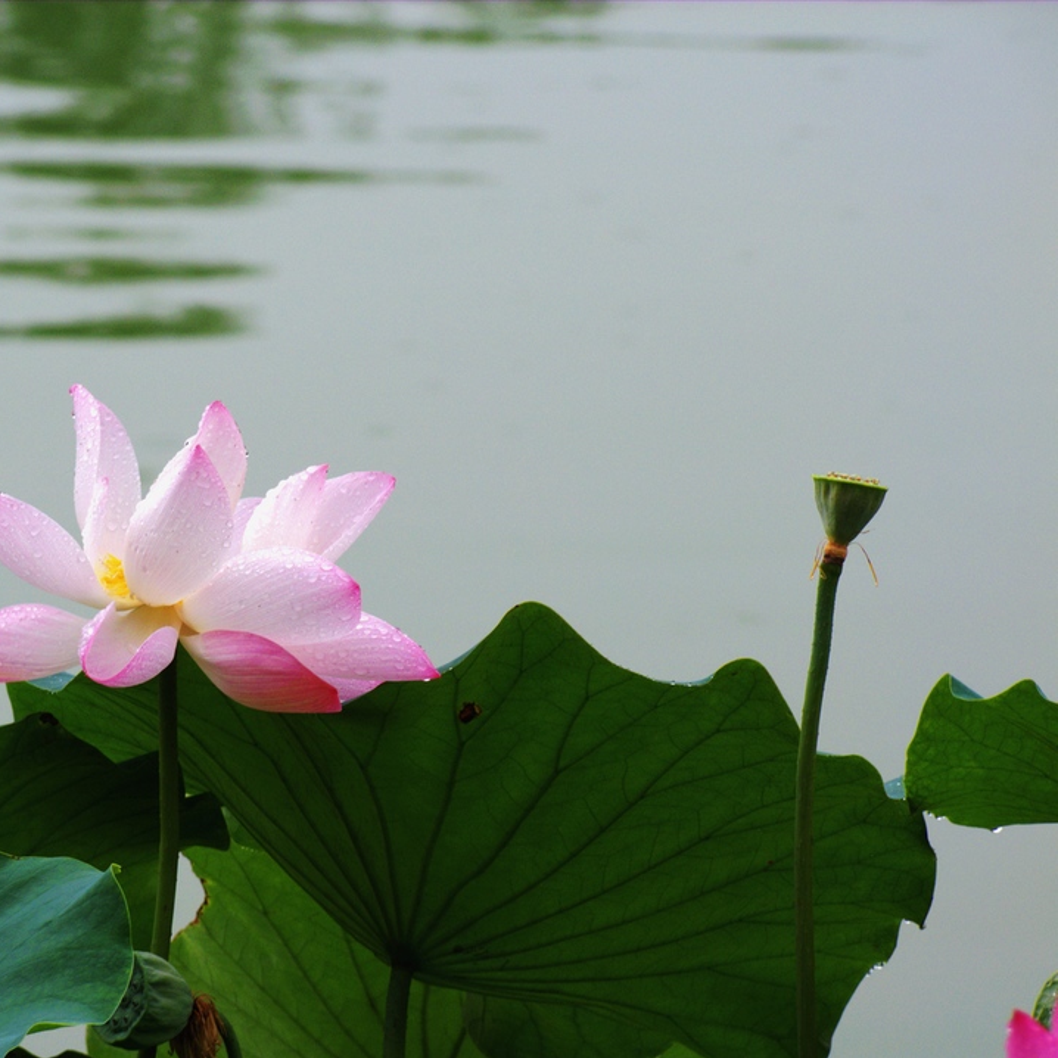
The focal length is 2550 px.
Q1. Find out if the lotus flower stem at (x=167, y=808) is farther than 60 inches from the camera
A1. No.

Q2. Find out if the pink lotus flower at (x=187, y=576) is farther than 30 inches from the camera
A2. Yes.

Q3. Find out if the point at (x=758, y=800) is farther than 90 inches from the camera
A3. No.

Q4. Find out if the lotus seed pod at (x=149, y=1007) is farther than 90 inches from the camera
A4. No.

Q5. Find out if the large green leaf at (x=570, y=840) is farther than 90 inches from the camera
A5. No.

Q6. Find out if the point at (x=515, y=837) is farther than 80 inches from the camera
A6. No.

